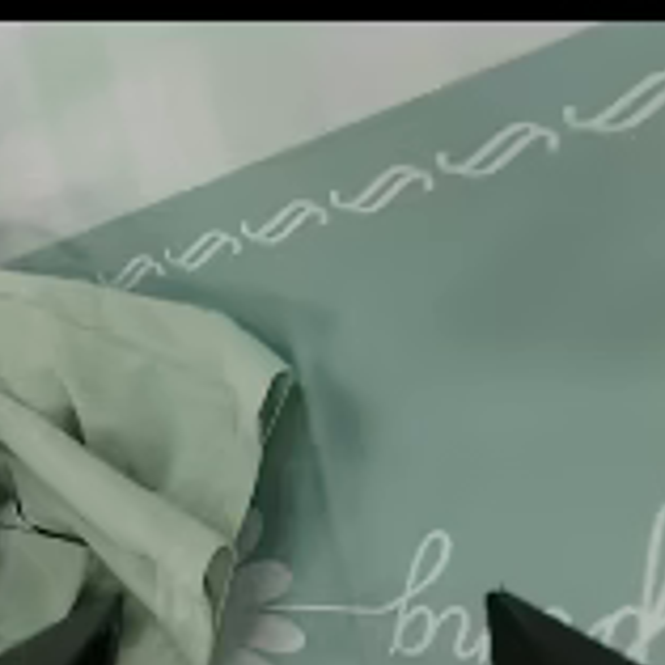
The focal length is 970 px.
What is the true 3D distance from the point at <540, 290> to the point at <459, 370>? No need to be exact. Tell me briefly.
roughly 0.03 metres

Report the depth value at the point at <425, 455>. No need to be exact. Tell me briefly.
Around 0.26 metres.

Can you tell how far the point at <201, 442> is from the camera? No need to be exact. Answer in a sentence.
That's 0.31 metres.

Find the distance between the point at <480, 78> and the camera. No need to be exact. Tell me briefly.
Roughly 0.24 metres from the viewpoint.

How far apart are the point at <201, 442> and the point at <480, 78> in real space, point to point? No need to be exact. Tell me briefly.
Somewhere around 0.14 metres.

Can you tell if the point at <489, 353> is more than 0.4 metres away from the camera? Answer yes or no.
no

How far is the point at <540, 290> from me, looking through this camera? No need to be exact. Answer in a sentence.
The camera is 0.24 metres from the point at <540, 290>.

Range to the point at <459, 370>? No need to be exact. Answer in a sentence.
It's 0.25 metres away.

